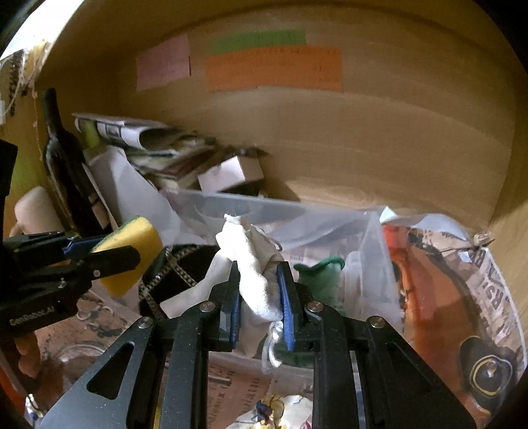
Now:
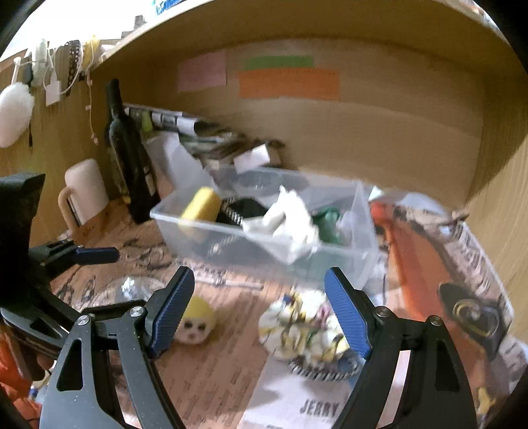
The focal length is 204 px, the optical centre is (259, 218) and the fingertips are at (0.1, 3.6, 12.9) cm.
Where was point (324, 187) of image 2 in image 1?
[321, 215]
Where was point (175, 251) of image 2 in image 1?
[122, 313]
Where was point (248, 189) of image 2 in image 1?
[217, 219]
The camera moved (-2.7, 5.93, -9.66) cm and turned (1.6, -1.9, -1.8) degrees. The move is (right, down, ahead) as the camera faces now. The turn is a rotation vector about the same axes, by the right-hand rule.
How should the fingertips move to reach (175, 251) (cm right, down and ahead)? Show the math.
Match in image 1: (122, 313)
Lens distortion: too large to triangulate
Depth by eye ≈ 26.3 cm
Right of the camera ≈ -11.7 cm
Down from the camera ≈ 4.6 cm
Offset = (right, down, depth) − fingertips = (-11.7, 4.6, 26.3) − (0.1, 3.6, 12.9) = (-11.8, 1.0, 13.4) cm
Would the fingertips close on that exact spot? no
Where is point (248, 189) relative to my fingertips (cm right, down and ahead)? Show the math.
Match in image 1: (217, 219)
Lens distortion: small
Corrected for the turn = (217, 219) rotated by (-1.6, 1.9, 1.8) degrees = (224, 223)
Disparity in y = 223 − 189 = 34 px
Pixels from centre = 223 − 218 = 5 px
Depth = (focal length × move down − pixels from centre × move ahead) / disparity = (204 × 5.93 − 5 × (-9.66)) / 34 = (1209.72 − (-48.3)) / 34 = 1258.02 / 34 = 37.0 cm
Right of the camera = (x − centre x) × depth / focal length = (248 − 259) × 37.0 / 204 = -2.0 cm
Down from the camera = (y − centre y) × depth / focal length = (189 − 218) × 37.0 / 204 = -5.3 cm
Offset = (right, down, depth) − fingertips = (-2.0, -5.3, 37.0) − (0.1, 3.6, 12.9) = (-2.1, -8.9, 24.1) cm
Would the fingertips close on that exact spot? no
